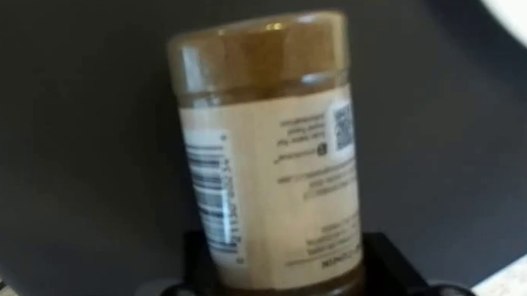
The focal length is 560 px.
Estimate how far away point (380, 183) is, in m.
0.18
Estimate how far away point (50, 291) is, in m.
0.20
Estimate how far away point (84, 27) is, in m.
0.16
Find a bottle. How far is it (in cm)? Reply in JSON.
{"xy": [257, 68], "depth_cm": 12.4}
